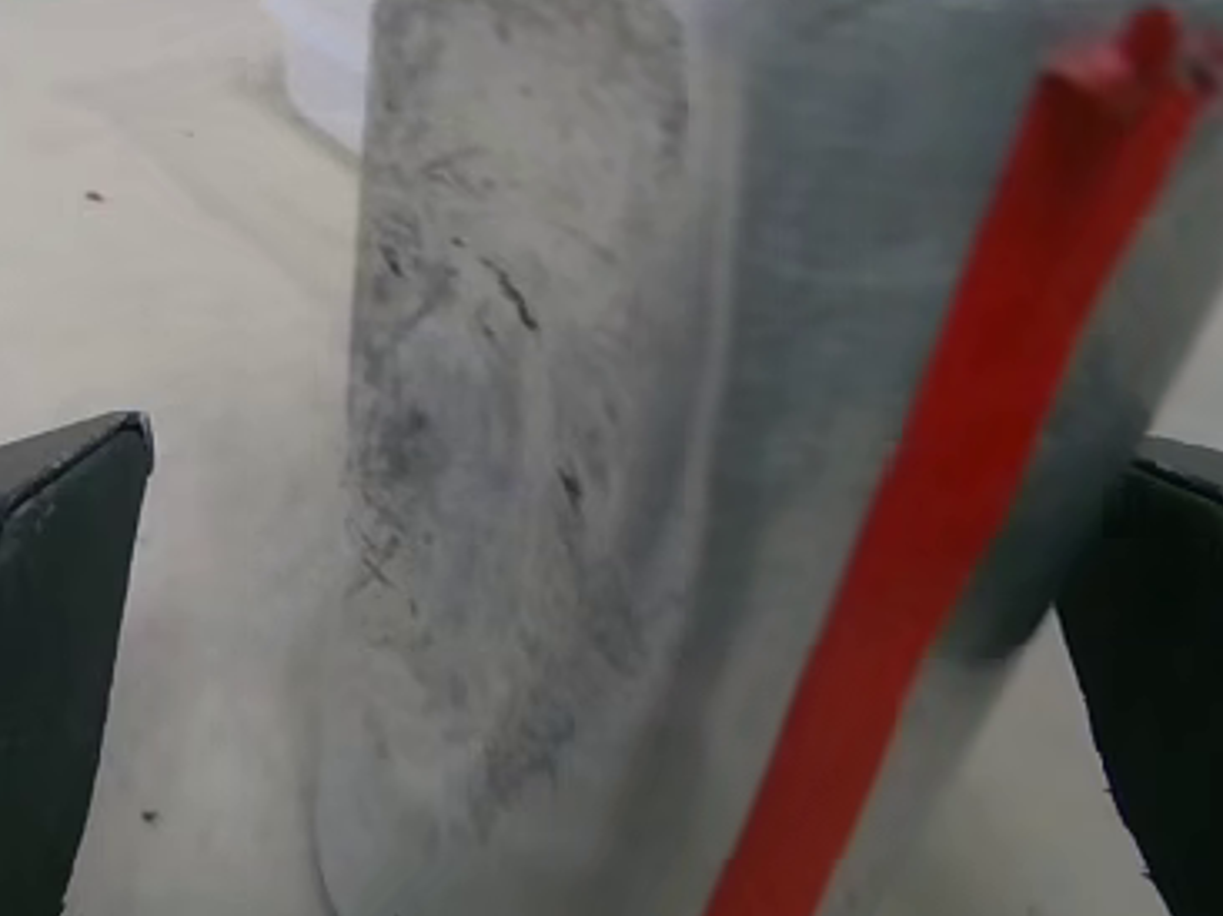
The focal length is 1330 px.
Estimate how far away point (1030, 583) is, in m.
0.074
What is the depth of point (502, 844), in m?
0.089
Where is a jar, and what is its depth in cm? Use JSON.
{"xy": [796, 412], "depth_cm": 6.4}
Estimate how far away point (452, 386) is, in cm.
7.8
